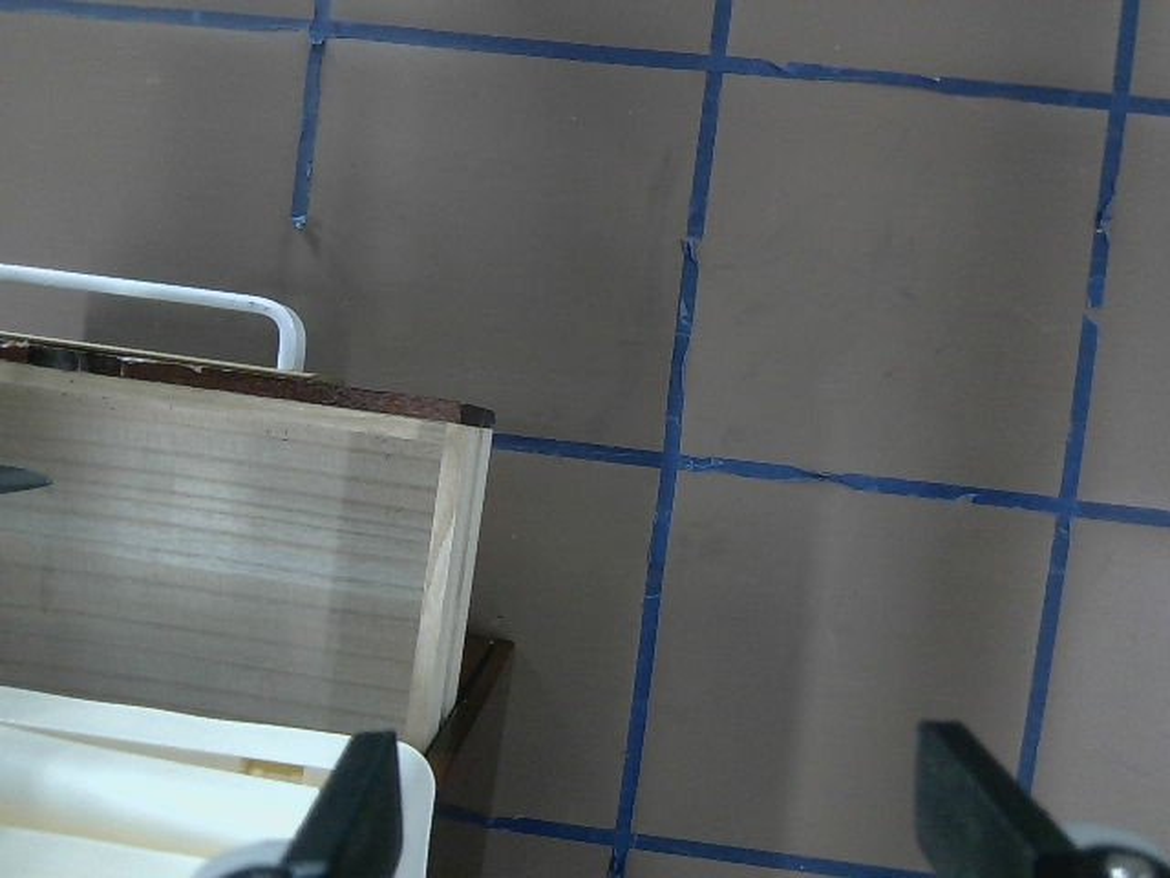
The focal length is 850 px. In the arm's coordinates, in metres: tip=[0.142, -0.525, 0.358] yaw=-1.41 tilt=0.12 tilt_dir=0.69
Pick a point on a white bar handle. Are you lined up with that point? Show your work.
White bar handle: pixel (289, 355)
Spot straight below the gripper: (648, 540)
Offset right in the image ≈ -0.156 m
Offset up in the image ≈ 0.100 m
Image right, in the arm's axes = (cos(yaw), sin(yaw)) = (cos(-1.41), sin(-1.41)) = (0.160, -0.987)
Image up, in the arm's axes = (-sin(yaw), cos(yaw)) = (0.987, 0.160)
Move = offset right * image right + offset up * image up = -0.156 * (0.160, -0.987) + 0.100 * (0.987, 0.160) = (0.074, 0.170) m
Goal = tip + move = (0.142, -0.525) + (0.074, 0.170) = (0.216, -0.355) m
Length of the move = sqrt(0.074^2 + 0.170^2) = 0.185 m
Lined up (within 0.02 m)? 0.185 >= 0.02, so no
